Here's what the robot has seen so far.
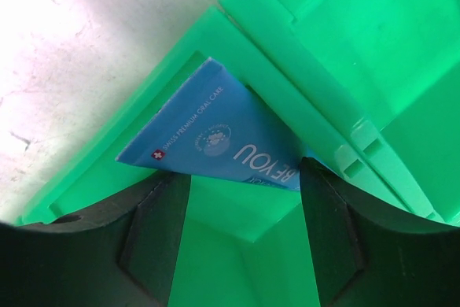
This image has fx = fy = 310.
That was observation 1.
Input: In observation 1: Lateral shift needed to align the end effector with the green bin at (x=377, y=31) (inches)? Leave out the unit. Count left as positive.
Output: -3.0
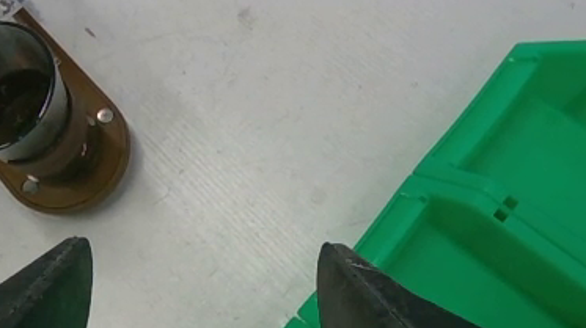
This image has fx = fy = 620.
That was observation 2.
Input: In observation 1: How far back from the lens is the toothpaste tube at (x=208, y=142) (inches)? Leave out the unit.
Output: 4.2
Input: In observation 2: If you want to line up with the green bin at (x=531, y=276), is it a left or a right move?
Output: right
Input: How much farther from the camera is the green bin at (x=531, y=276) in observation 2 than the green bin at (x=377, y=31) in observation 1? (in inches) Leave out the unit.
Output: 7.7
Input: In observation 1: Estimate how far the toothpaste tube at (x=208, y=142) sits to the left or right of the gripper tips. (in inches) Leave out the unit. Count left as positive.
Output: 0.4
